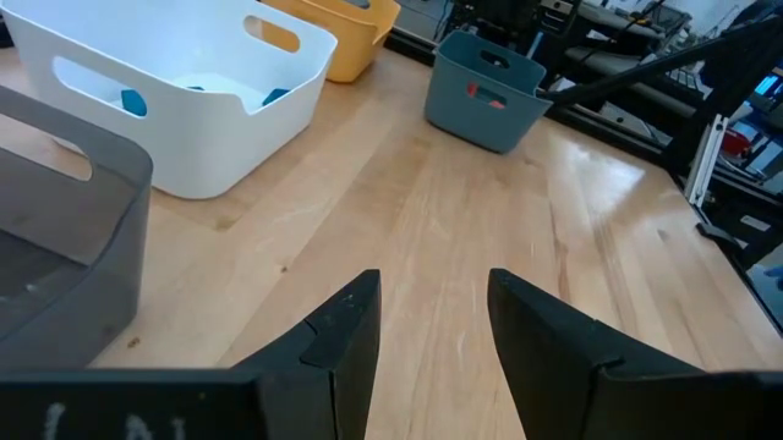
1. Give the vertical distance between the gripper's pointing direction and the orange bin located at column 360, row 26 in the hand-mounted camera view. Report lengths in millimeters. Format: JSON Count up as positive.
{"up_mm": 111}
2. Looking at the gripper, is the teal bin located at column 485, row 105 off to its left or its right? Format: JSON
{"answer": "right"}
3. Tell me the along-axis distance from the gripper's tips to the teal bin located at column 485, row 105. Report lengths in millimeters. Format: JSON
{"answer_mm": 359}
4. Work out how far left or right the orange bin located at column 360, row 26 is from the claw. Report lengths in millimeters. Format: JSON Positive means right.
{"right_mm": -49}
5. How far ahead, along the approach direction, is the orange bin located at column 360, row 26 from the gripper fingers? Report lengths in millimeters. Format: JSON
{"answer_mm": 382}
